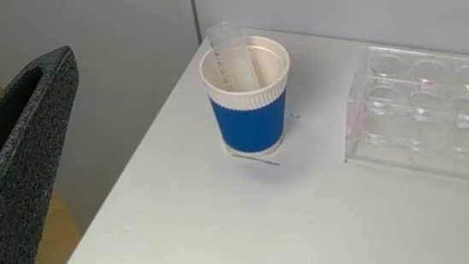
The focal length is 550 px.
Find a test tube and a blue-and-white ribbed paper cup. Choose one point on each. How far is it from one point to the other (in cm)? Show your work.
Test tube: at (227, 40), depth ≈ 53.1 cm
Blue-and-white ribbed paper cup: at (249, 112), depth ≈ 49.0 cm
Difference in the image plane ≈ 7.1 cm
Depth difference = 53.1 - 49.0 = 4.1 cm
Total distance = √(difference in the image plane² + depth difference²) = √(7.1² + 4.1²) = 8.2 cm
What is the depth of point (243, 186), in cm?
51.3
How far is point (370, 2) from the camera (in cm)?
60.2
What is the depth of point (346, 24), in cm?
63.5
